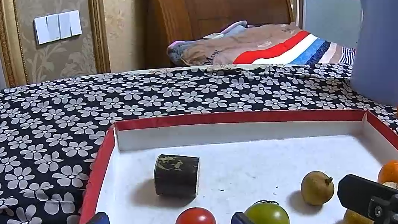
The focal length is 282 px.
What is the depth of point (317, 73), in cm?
55.9
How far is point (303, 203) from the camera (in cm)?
21.9
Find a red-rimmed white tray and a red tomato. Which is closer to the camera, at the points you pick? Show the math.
Red-rimmed white tray: pixel (99, 171), depth ≈ 22.3 cm
Red tomato: pixel (195, 220), depth ≈ 18.3 cm
Depths: 18.3 < 22.3
Answer: red tomato
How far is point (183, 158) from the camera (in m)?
0.23
